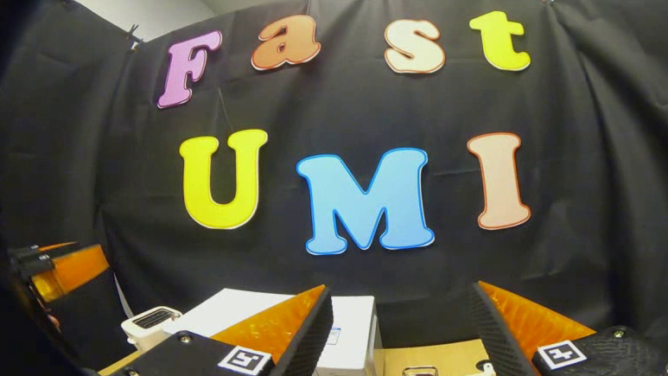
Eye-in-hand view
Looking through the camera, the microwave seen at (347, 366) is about 34.0 centimetres away.
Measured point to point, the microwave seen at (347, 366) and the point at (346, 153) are 56.4 centimetres apart.
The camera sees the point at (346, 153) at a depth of 72.5 centimetres.
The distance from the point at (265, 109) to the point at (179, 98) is 35.1 centimetres.
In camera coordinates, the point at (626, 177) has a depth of 42.3 centimetres.
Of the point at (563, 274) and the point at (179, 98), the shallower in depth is the point at (563, 274).
